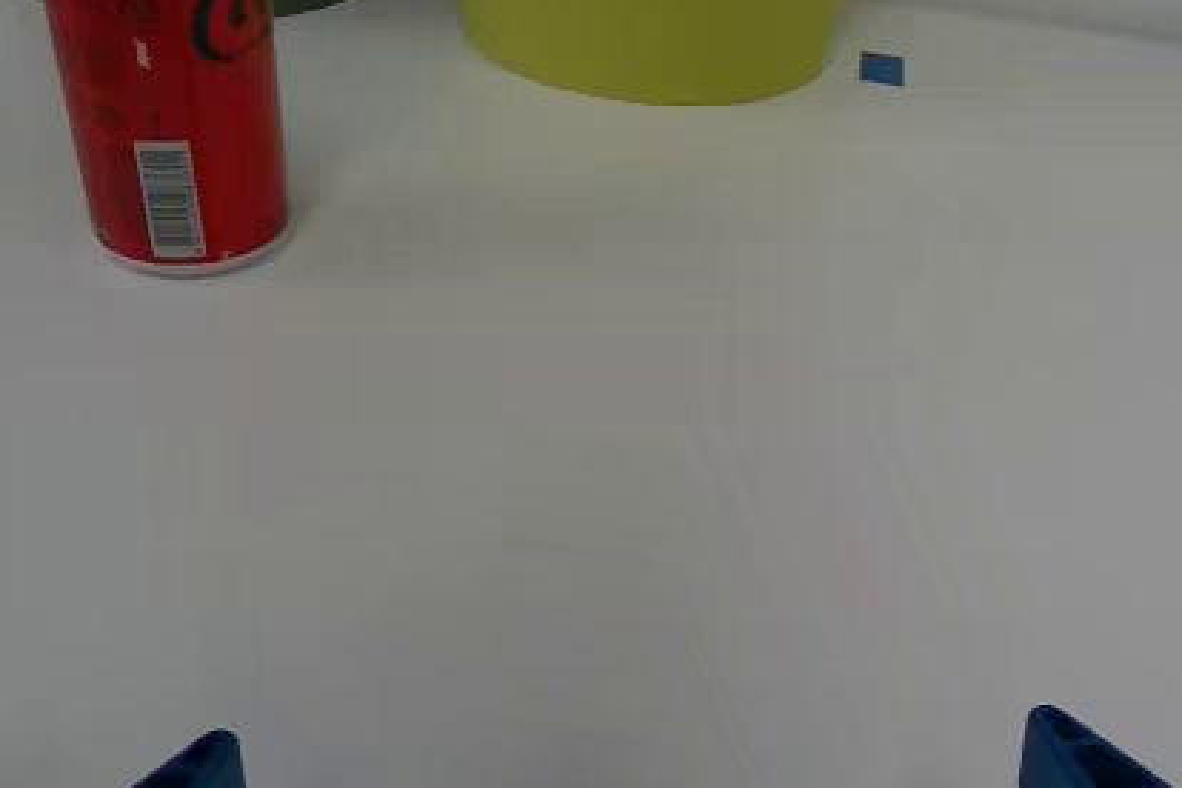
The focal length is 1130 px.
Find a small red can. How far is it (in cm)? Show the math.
Location: (152, 38)
Opposite edges: (53, 47), (271, 20)
Apparent span = sqrt((271 - 53)^2 + (47 - 20)^2) = 220 px
Actual span ≈ 5.0 cm
Depth = focal length * actual span / apparent span = 1130 * 5.0 / 220 = 25.7 cm
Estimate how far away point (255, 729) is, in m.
0.191
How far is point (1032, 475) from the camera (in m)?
0.269
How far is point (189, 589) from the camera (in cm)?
21.5
